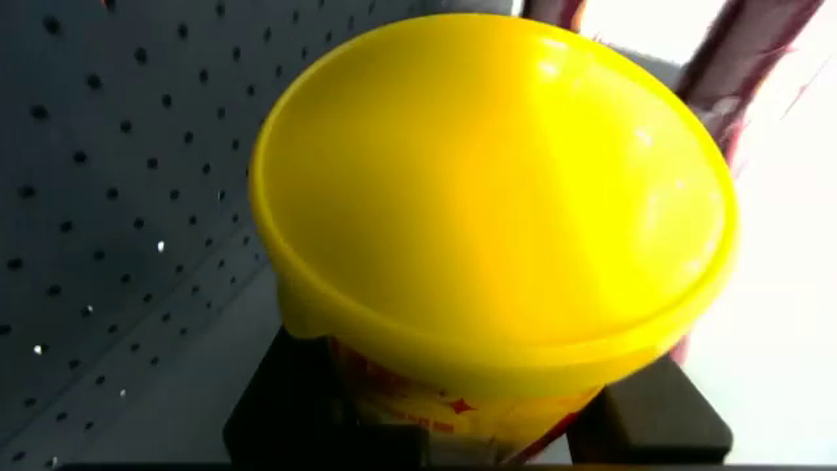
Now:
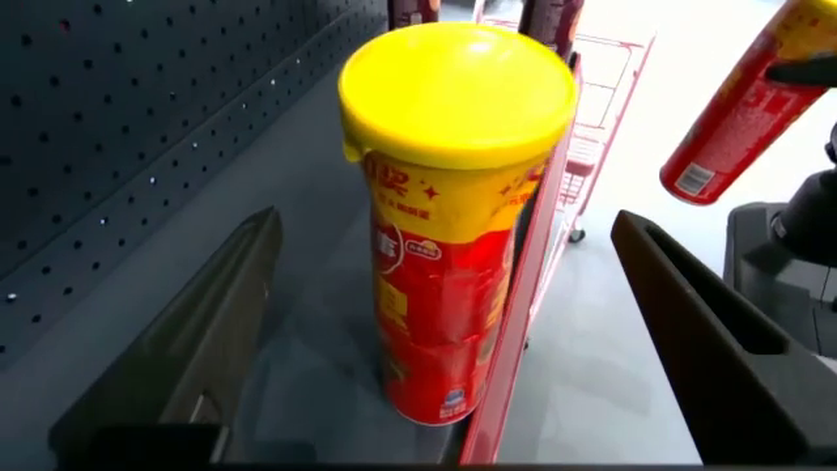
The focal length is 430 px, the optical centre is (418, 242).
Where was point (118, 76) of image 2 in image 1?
[215, 137]
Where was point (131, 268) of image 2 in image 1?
[213, 332]
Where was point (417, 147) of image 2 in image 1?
moved
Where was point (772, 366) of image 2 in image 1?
on the gripper
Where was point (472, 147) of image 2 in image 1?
moved
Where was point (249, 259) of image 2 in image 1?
on the gripper
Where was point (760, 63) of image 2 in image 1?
out of view
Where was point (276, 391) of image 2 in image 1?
out of view
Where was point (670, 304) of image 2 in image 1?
on the gripper
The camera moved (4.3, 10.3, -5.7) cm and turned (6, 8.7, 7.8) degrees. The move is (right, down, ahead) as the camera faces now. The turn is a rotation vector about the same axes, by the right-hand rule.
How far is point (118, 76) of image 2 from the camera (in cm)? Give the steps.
In image 1: (215, 137)
Lens distortion: small
With the camera's turn undone = (215, 137) rotated by (-6, -8.7, -7.8) degrees = (122, 211)
Disparity in y = 211 - 76 = 135 px
Pixels from centre = 211 - 242 = -31 px
Depth = (focal length * move down - pixels from centre * move ahead) / disparity = (430 * 10.3 - (-31) * (-5.7)) / 135 = (4429 - 176.7) / 135 = 4252.3 / 135 = 31.5 cm
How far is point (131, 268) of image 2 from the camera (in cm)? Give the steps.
In image 1: (213, 332)
Lens distortion: small
With the camera's turn undone = (213, 332) rotated by (-6, -8.7, -7.8) degrees = (137, 426)
Disparity in y = 426 - 268 = 158 px
Pixels from centre = 426 - 242 = 184 px
Depth = (focal length * move down - pixels from centre * move ahead) / disparity = (430 * 10.3 - 184 * (-5.7)) / 158 = (4429 - (-1048.8)) / 158 = 5477.8 / 158 = 34.7 cm
